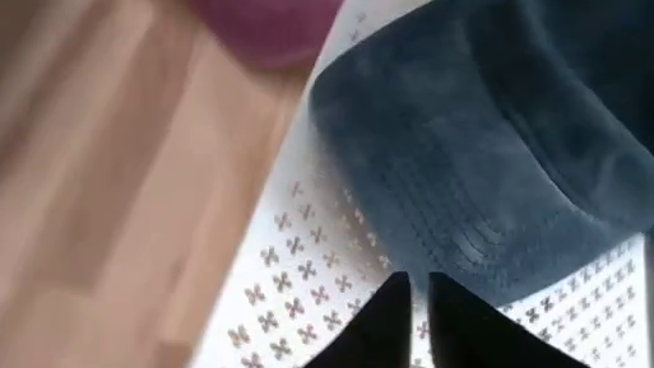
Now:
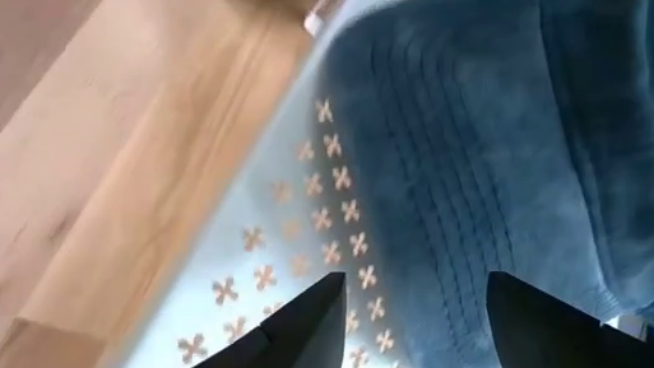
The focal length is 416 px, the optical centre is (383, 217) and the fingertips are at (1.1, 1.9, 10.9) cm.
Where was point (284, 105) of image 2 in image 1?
[291, 136]
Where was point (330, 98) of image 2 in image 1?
[315, 120]
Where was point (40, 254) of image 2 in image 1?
[167, 294]
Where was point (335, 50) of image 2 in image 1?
[315, 87]
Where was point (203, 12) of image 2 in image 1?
[245, 102]
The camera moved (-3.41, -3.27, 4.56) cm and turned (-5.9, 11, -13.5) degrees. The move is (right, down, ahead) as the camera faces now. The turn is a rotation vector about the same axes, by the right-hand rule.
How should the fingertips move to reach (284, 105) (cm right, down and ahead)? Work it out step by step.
Match in image 1: (291, 136)
Lens distortion: small
Corrected for the turn = (291, 136) rotated by (5.9, -11, 13.5) degrees = (228, 53)
Disparity in x = 228 - 284 = -56 px
Pixels from centre = 228 - 383 = -155 px
Depth = (focal length × move right - pixels from centre × move ahead) / disparity = (416 × (-3.41) - (-155) × 4.56) / (-56) = (-1418.56 - (-706.8)) / (-56) = -711.76 / (-56) = 12.7 cm
Right of the camera = (x - centre x) × depth / focal length = (284 - 383) × 12.7 / 416 = -3.0 cm
Down from the camera = (y - centre y) × depth / focal length = (105 - 217) × 12.7 / 416 = -3.4 cm
From the fingertips = (right, down, depth) - fingertips = (-3.0, -3.4, 12.7) - (1.1, 1.9, 10.9) = (-4.1, -5.3, 1.8) cm
Between the fingers? no
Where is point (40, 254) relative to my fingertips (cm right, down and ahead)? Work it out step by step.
Match in image 1: (167, 294)
Lens distortion: small
Corrected for the turn = (167, 294) rotated by (5.9, -11, 13.5) degrees = (47, 189)
Disparity in y = 189 - 254 = -65 px
Pixels from centre = 189 - 217 = -28 px
Depth = (focal length × move down - pixels from centre × move ahead) / disparity = (416 × (-3.27) - (-28) × 4.56) / (-65) = (-1360.32 - (-127.68)) / (-65) = -1232.64 / (-65) = 19.0 cm
Right of the camera ≈ -16.0 cm
Down from the camera ≈ 1.7 cm
From the fingertips = (right, down, depth) - fingertips = (-16.0, 1.7, 19.0) - (1.1, 1.9, 10.9) = (-17.1, -0.2, 8.1) cm
Between the fingers? no
